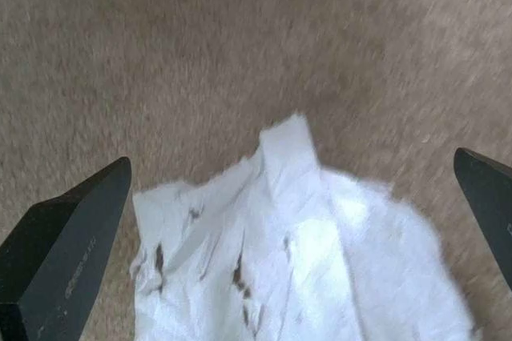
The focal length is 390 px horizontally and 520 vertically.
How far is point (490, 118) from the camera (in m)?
0.210
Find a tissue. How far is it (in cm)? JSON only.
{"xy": [300, 302], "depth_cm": 16.1}
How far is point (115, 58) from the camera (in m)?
0.231
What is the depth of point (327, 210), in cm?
17.2
